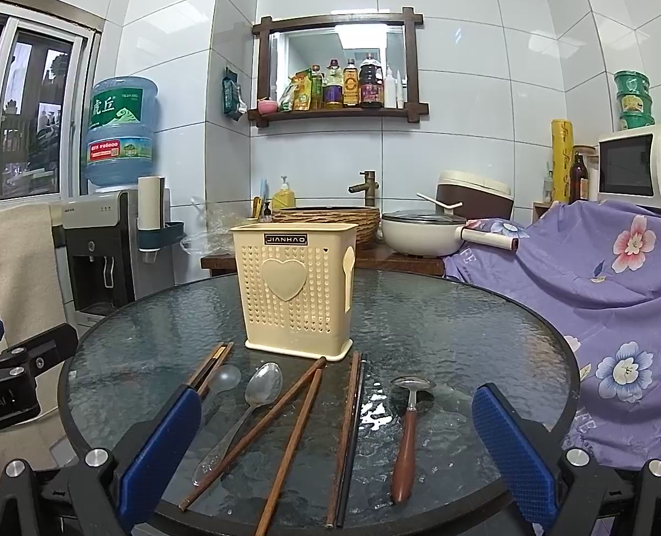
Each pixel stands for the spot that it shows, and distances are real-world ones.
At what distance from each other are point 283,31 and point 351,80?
18.49 inches

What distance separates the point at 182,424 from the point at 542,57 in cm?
181.3

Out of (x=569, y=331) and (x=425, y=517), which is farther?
(x=569, y=331)

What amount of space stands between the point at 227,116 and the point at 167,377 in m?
1.16

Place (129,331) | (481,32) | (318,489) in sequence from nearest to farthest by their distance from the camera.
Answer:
(318,489) → (129,331) → (481,32)

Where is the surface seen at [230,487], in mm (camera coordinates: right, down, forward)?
(-72, 154, 195)

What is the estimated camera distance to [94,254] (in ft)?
3.04

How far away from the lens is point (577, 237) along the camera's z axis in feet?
2.81

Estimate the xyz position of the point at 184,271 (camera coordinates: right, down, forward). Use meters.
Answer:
(-0.548, 0.008, 1.190)

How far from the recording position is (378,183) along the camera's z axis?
55.36 inches

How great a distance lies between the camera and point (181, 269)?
1.19m

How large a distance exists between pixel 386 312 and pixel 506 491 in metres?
0.40

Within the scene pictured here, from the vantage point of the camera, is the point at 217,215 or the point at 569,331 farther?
the point at 217,215

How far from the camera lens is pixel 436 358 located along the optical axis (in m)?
0.39

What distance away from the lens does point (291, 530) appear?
158 mm

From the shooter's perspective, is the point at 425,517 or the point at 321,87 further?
the point at 321,87

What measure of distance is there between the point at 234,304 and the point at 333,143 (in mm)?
1018

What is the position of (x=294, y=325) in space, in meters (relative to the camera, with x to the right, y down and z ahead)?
(-0.043, 0.069, 0.398)

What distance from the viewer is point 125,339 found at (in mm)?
438

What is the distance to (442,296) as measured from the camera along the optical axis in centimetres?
65.3

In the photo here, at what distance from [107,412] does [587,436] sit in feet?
2.66

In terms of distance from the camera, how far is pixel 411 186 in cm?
138.6

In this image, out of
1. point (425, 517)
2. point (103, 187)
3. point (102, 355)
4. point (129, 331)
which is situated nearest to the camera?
point (425, 517)
